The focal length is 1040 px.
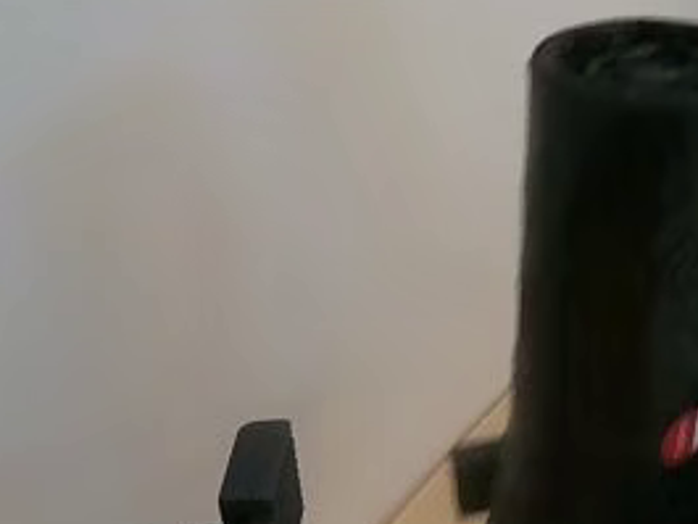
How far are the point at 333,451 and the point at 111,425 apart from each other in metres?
0.123

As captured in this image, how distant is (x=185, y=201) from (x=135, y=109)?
0.031 meters

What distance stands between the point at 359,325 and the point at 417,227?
0.048 metres

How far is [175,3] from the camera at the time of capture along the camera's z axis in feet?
0.867

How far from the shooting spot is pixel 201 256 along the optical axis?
0.292 m

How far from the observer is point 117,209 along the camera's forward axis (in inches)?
10.28

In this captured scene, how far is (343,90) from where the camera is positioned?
336 millimetres

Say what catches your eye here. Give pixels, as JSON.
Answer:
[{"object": "bag", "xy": [636, 406]}]

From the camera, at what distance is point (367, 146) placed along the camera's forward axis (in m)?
0.355

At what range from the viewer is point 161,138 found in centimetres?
26.9

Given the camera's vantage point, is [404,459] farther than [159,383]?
Yes

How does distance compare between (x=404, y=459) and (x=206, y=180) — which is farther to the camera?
(x=404, y=459)

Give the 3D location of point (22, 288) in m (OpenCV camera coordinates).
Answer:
(-0.071, 0.006, 0.240)

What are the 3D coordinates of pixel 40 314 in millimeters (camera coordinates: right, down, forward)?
(-69, 12, 246)

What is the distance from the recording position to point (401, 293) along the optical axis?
0.398m

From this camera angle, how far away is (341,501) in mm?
392
